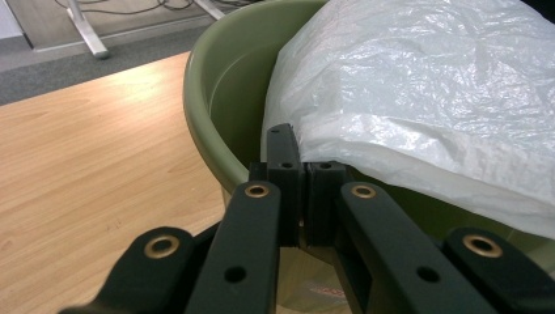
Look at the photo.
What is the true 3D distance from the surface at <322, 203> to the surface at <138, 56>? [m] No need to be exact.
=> 1.65 m
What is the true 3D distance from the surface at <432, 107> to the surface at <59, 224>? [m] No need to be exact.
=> 0.33 m
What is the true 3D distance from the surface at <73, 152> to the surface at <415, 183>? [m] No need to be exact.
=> 0.37 m
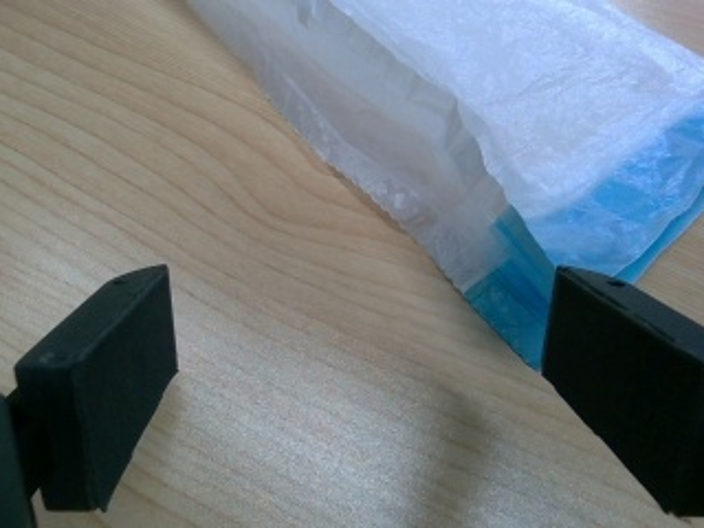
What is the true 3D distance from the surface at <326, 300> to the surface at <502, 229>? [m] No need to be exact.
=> 0.05 m
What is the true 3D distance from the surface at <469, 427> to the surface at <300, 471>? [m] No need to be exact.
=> 0.04 m
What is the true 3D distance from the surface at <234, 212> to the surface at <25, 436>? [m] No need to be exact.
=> 0.09 m
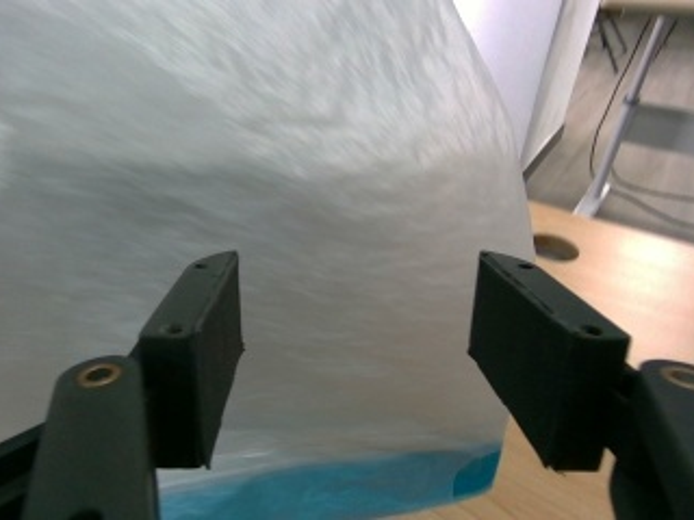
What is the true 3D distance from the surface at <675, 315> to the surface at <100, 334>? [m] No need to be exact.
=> 0.42 m
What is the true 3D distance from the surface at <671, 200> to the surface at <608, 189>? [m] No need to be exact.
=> 0.23 m
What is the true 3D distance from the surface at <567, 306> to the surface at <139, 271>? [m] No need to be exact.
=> 0.12 m
